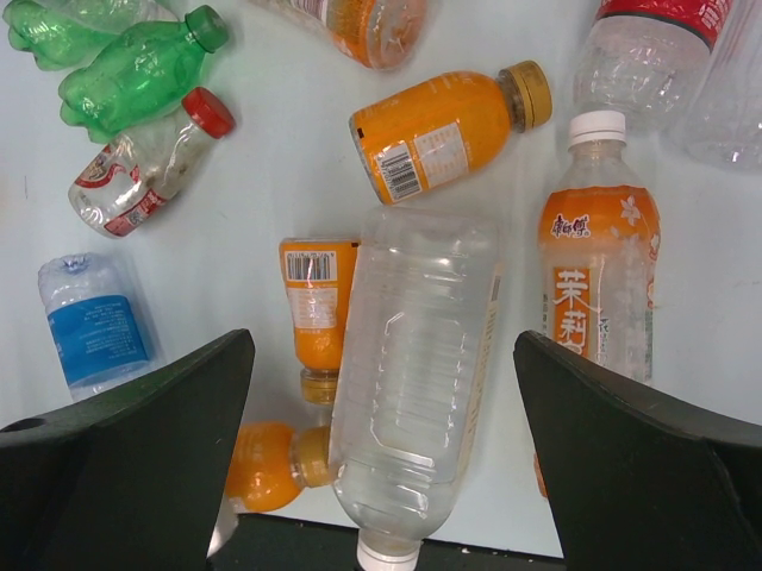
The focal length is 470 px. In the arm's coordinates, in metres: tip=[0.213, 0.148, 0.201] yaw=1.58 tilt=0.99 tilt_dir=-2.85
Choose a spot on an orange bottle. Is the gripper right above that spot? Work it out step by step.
Orange bottle: at (441, 130)
Going straight down, the gripper lands at: (469, 326)
Offset right in the image ≈ -0.014 m
Offset up in the image ≈ 0.111 m
Image right, in the arm's axes = (cos(yaw), sin(yaw)) = (cos(1.58), sin(1.58)) = (-0.009, 1.000)
Image up, in the arm's axes = (-sin(yaw), cos(yaw)) = (-1.000, -0.009)
Move = offset right * image right + offset up * image up = -0.014 * (-0.009, 1.000) + 0.111 * (-1.000, -0.009) = (-0.111, -0.015) m
Goal = tip + move = (0.213, 0.148) + (-0.111, -0.015) = (0.102, 0.133) m
Length of the move = sqrt((-0.111)^2 + (-0.015)^2) = 0.112 m
Lined up (within 0.02 m)? 0.112 >= 0.02, so no
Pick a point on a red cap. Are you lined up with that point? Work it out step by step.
Red cap: at (210, 113)
Going straight down, the gripper lands at: (469, 326)
Offset right in the image ≈ -0.210 m
Offset up in the image ≈ 0.166 m
Image right, in the arm's axes = (cos(yaw), sin(yaw)) = (cos(1.58), sin(1.58)) = (-0.009, 1.000)
Image up, in the arm's axes = (-sin(yaw), cos(yaw)) = (-1.000, -0.009)
Move = offset right * image right + offset up * image up = -0.210 * (-0.009, 1.000) + 0.166 * (-1.000, -0.009) = (-0.164, -0.211) m
Goal = tip + move = (0.213, 0.148) + (-0.164, -0.211) = (0.049, -0.063) m
Length of the move = sqrt((-0.164)^2 + (-0.211)^2) = 0.267 m
Lined up (within 0.02 m)? 0.267 >= 0.02, so no
